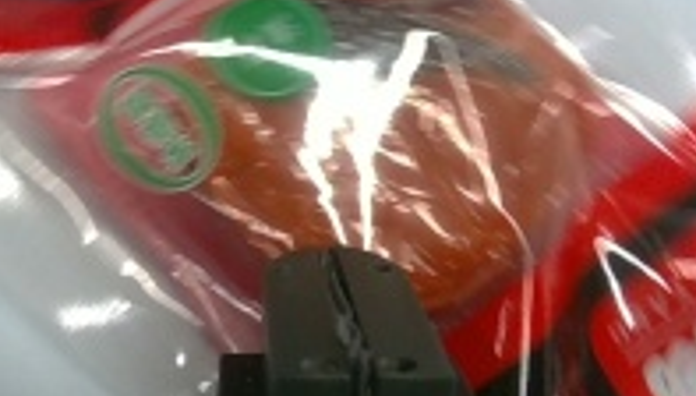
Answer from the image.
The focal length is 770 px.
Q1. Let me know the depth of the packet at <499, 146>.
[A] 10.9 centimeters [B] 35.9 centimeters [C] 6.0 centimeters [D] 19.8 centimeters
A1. A

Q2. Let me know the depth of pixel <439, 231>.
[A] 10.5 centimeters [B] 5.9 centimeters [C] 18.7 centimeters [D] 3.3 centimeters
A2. A

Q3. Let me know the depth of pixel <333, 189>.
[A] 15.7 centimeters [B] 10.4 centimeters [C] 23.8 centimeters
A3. B

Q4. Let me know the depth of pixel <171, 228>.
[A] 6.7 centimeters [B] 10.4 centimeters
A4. B

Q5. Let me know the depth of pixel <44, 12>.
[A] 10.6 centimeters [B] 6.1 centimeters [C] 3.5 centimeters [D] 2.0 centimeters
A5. A

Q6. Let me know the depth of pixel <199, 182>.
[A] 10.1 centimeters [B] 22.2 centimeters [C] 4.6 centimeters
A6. A

